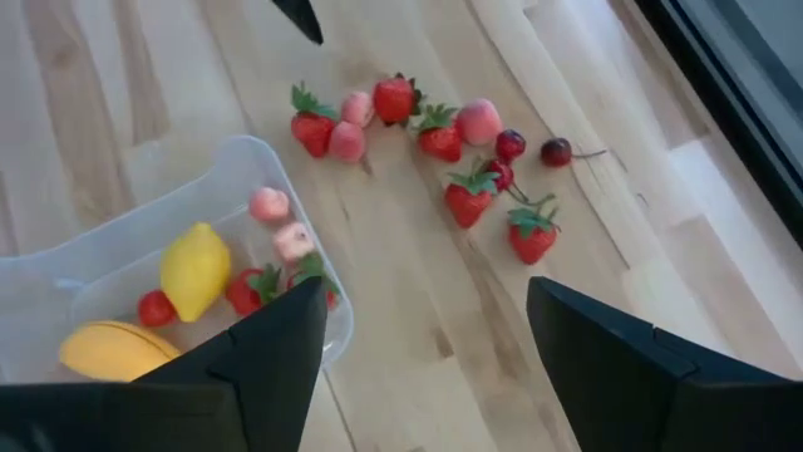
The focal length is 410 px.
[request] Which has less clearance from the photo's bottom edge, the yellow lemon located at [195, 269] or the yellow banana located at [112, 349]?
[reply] the yellow banana
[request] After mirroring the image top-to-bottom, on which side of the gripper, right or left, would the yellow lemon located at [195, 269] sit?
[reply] left
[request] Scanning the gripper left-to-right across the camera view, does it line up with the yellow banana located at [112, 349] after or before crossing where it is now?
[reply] before
